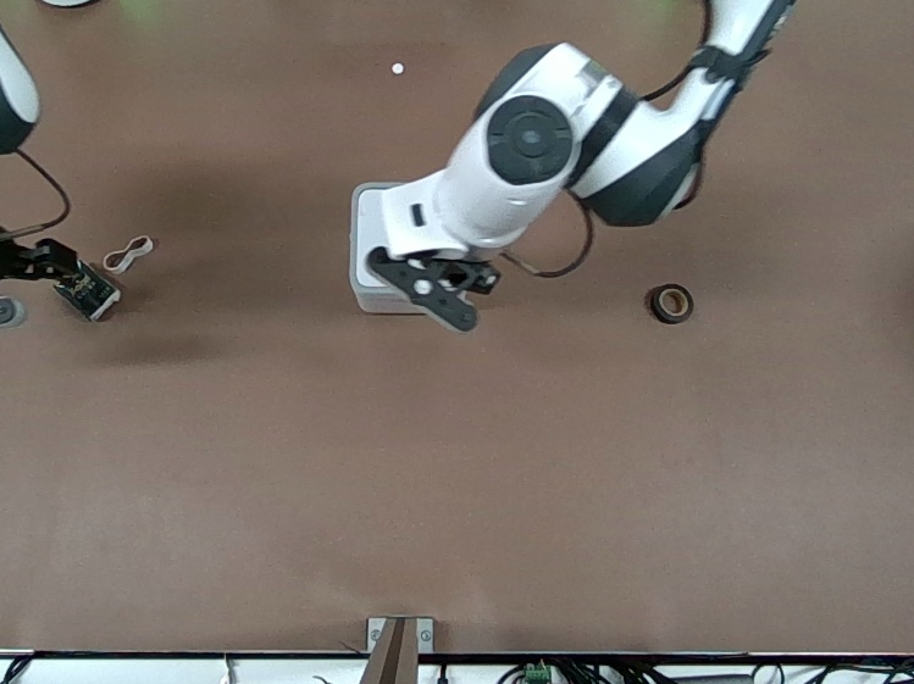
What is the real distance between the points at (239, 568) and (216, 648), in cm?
9.1
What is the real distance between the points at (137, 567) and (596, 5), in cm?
105.1
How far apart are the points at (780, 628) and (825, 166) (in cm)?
63.6
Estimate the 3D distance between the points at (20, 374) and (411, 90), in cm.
69.3
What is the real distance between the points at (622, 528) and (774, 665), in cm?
22.8
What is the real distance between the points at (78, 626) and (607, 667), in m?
0.640
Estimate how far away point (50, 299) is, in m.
1.132
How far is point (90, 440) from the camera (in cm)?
106.0
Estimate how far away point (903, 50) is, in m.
1.247
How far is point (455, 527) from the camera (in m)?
1.010
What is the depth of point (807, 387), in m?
1.065
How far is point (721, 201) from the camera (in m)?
1.163
